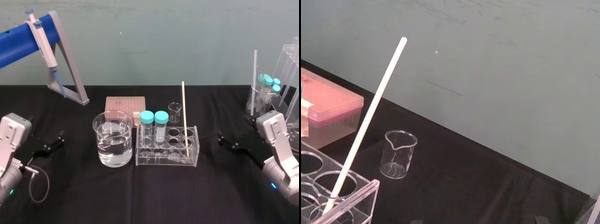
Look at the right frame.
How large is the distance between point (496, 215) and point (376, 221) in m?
0.146

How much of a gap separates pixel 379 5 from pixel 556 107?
562mm

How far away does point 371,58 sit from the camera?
0.859m

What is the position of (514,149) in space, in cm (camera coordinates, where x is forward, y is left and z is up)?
(76.1, -18.0, -10.6)

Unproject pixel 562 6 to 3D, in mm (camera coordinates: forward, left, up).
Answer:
(632, -257, 241)

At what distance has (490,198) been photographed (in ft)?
1.190

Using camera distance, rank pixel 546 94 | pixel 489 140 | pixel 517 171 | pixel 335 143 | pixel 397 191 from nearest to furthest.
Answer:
1. pixel 397 191
2. pixel 335 143
3. pixel 517 171
4. pixel 546 94
5. pixel 489 140

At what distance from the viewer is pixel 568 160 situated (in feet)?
2.334

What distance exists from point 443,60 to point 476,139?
0.801 feet

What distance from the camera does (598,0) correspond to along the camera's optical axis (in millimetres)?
604

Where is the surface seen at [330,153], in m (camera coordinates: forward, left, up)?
(0.349, 0.151, -0.052)

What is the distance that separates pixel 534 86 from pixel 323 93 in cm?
50.7

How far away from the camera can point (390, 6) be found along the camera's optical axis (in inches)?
31.13

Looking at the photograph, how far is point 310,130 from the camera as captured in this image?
13.06 inches

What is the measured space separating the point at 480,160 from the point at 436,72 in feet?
1.342

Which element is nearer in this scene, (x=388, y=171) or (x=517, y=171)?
(x=388, y=171)

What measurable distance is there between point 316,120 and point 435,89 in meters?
0.502

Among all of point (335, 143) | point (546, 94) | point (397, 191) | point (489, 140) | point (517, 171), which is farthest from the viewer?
point (489, 140)

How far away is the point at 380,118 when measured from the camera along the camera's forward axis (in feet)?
1.545

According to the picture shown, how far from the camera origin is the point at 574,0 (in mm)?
621

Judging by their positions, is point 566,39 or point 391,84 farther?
point 391,84

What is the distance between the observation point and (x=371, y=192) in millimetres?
216
